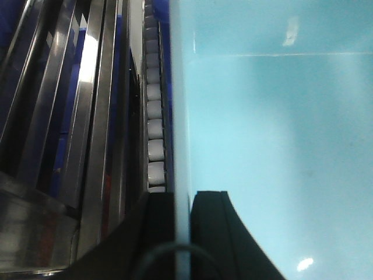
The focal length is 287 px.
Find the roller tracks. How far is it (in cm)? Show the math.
Pixel: (156, 125)
Edge pixels: (144, 96), (167, 96)
Size in the image = 167 − 144 = 23 px
True size ≈ 3.5 cm
Distance from the camera = focal length × true size ÷ size in the image = 287 × 3.5 ÷ 23 = 43.7 cm
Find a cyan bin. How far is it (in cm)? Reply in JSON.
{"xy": [273, 152], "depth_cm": 20.6}
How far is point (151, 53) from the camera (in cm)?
51.6
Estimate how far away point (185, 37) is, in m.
0.235
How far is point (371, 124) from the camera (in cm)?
20.5
